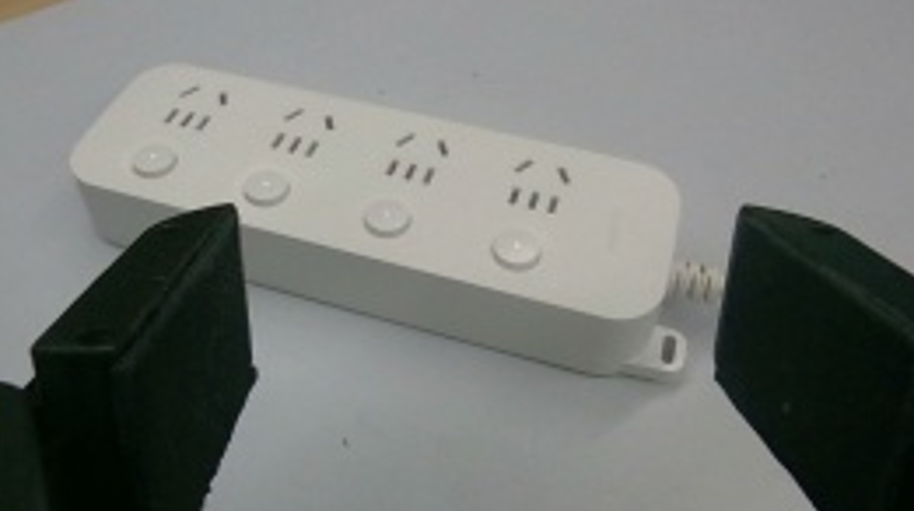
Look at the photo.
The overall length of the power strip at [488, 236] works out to 20.3 centimetres.
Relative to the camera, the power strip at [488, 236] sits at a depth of 23.8 centimetres.
